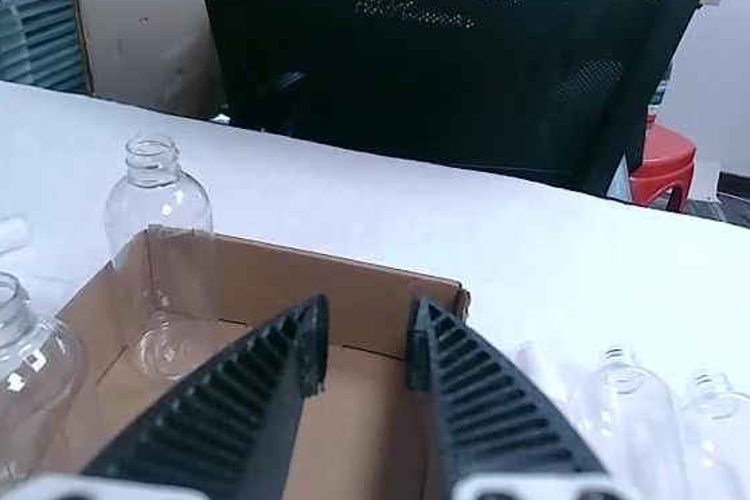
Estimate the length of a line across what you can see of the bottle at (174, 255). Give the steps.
Actual span: about 4.4 cm
Edges: (112, 259), (211, 253)
Apparent span = sqrt((211 - 112)^2 + (259 - 253)^2) = 99 px
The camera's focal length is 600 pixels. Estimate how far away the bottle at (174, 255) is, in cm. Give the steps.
Depth = focal length * actual span / apparent span = 600 * 4.4 / 99 = 26.7 cm
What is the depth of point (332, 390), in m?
0.32
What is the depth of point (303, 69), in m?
0.68
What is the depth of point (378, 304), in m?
0.32
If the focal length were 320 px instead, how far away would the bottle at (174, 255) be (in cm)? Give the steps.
Depth = focal length * actual span / apparent span = 320 * 4.4 / 99 = 14.2 cm
